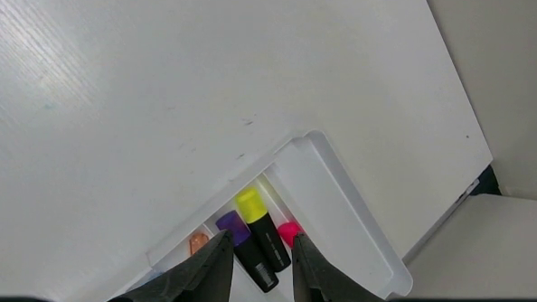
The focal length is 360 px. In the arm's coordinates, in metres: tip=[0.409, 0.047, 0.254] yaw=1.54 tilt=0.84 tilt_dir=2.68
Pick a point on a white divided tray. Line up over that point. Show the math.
White divided tray: at (302, 182)
Spot straight below the gripper: (173, 185)
Error right in the picture ≈ 0.148 m
Error up in the picture ≈ -0.001 m
Picture right, in the arm's axes = (cos(yaw), sin(yaw)) = (cos(1.54), sin(1.54)) = (0.031, 1.000)
Picture up, in the arm's axes = (-sin(yaw), cos(yaw)) = (-1.000, 0.031)
Move = error right × picture right + error up × picture up = 0.148 × (0.031, 1.000) + (-0.001) × (-1.000, 0.031) = (0.006, 0.148) m
Goal = tip + move = (0.409, 0.047) + (0.006, 0.148) = (0.415, 0.195) m
Distance to move = √(0.006² + 0.148²) = 0.148 m
Lined up already (within 0.02 m)? 0.148 ≥ 0.02, so no
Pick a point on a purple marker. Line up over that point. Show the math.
Purple marker: at (254, 263)
Spot straight below the gripper: (173, 185)
Error right in the picture ≈ 0.082 m
Error up in the picture ≈ -0.089 m
Picture right, in the arm's axes = (cos(yaw), sin(yaw)) = (cos(1.54), sin(1.54)) = (0.031, 1.000)
Picture up, in the arm's axes = (-sin(yaw), cos(yaw)) = (-1.000, 0.031)
Move = error right × picture right + error up × picture up = 0.082 × (0.031, 1.000) + (-0.089) × (-1.000, 0.031) = (0.092, 0.079) m
Goal = tip + move = (0.409, 0.047) + (0.092, 0.079) = (0.501, 0.126) m
Distance to move = √(0.092² + 0.079²) = 0.121 m
Lined up already (within 0.02 m)? 0.121 ≥ 0.02, so no
